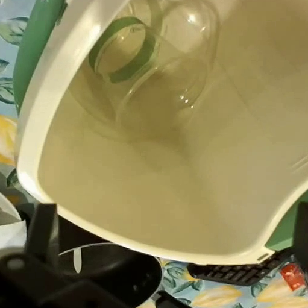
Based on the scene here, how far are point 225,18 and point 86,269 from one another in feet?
1.449

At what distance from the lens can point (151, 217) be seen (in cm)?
33.9

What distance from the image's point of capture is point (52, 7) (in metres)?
0.331

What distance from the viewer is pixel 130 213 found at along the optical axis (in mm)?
333

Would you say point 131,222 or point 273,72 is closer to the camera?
point 131,222

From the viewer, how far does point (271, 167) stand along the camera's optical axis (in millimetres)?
329

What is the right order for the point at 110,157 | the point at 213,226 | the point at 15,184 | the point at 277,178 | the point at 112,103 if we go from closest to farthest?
the point at 277,178
the point at 213,226
the point at 110,157
the point at 112,103
the point at 15,184

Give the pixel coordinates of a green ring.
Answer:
[123,49]

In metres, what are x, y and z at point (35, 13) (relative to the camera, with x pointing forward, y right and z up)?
(0.332, -0.090, 0.108)

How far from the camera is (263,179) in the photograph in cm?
33.1

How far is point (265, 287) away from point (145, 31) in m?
0.559

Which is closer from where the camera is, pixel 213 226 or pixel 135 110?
pixel 213 226

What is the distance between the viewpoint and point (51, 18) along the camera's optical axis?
0.336m

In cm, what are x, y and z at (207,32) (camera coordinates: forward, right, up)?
(43.5, 5.0, 11.6)

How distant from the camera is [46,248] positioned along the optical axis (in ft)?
0.400

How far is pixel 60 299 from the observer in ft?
0.295

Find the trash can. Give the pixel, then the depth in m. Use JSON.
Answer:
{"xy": [249, 131], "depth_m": 0.358}

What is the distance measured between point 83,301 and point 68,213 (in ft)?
0.692

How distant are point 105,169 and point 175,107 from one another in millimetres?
120
